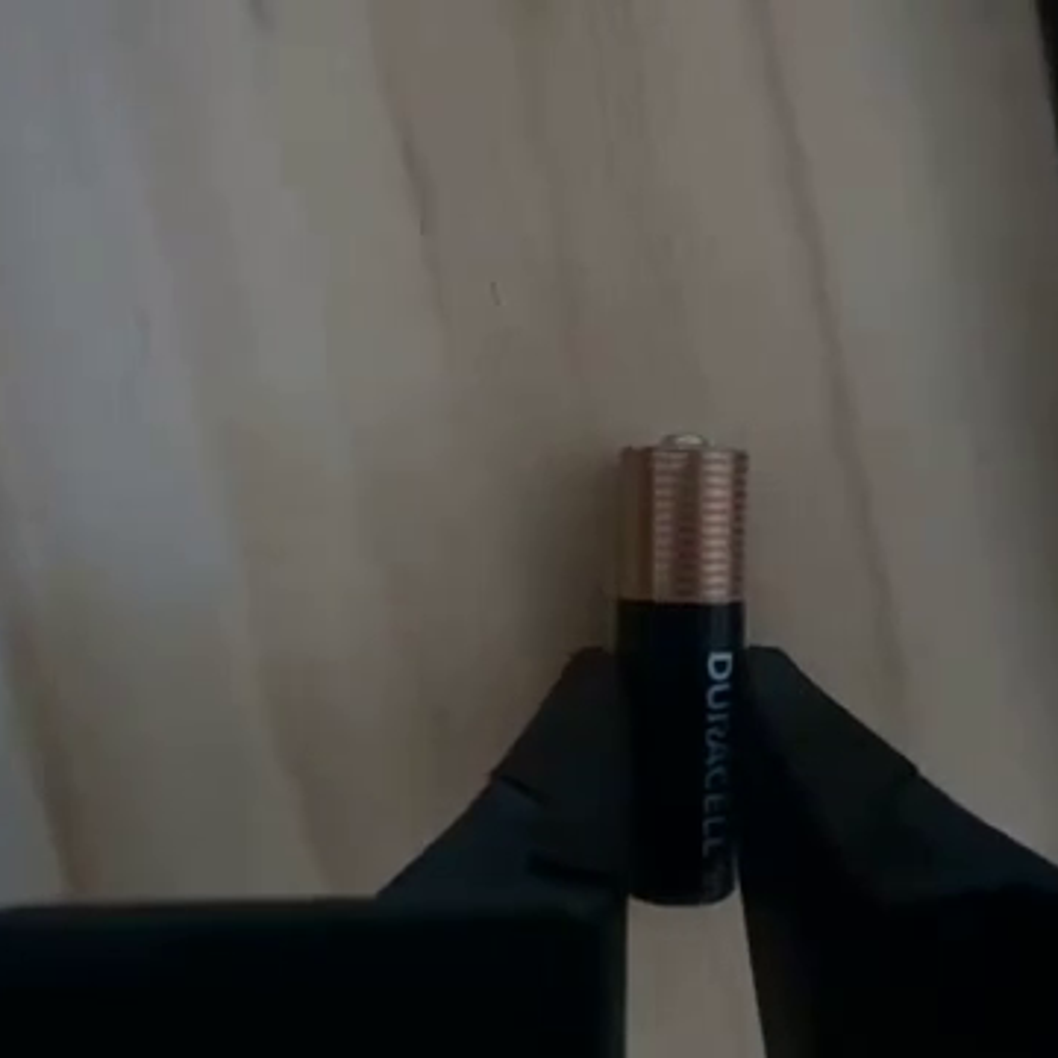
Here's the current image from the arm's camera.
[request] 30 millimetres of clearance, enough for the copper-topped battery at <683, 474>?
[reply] Yes.
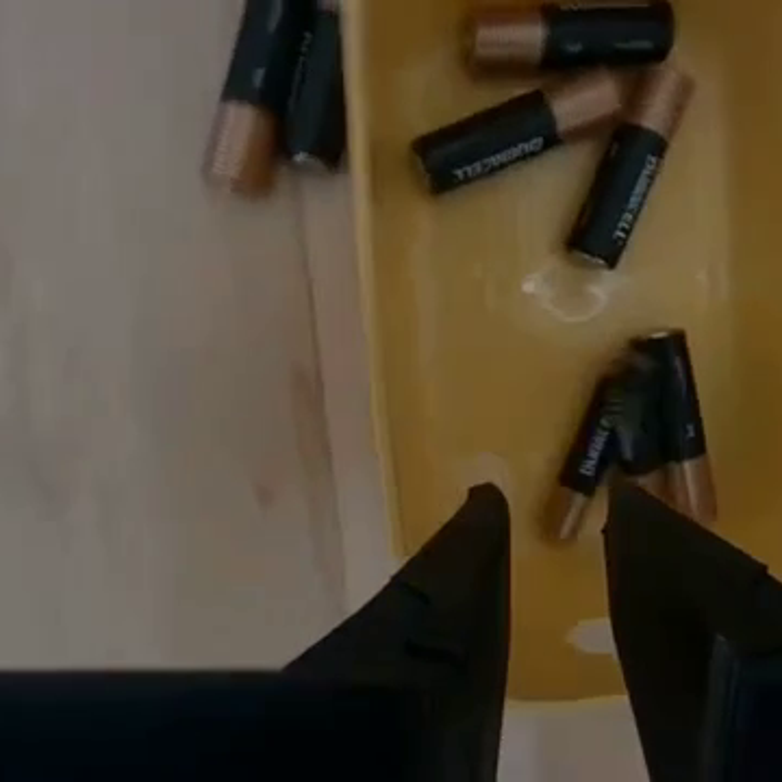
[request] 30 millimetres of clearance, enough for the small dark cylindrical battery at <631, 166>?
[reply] Yes.
